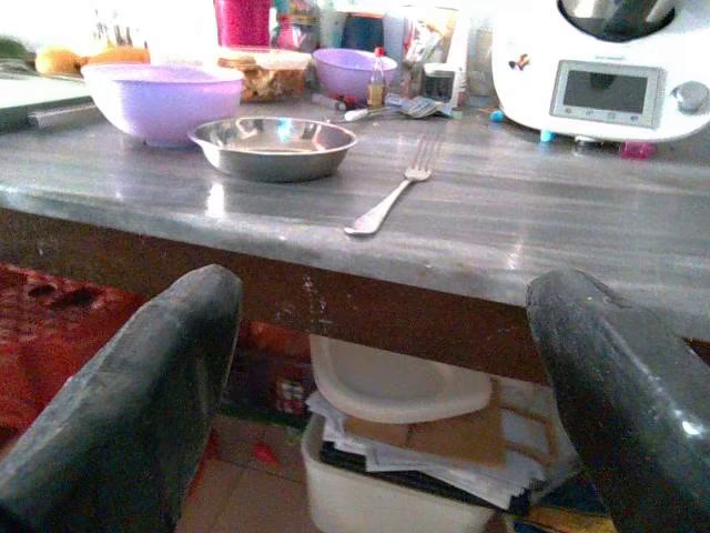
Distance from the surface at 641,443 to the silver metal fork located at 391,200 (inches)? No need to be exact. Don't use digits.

eleven inches

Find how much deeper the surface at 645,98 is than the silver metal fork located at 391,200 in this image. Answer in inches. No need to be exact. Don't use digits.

nine inches

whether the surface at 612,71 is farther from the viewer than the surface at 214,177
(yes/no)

yes

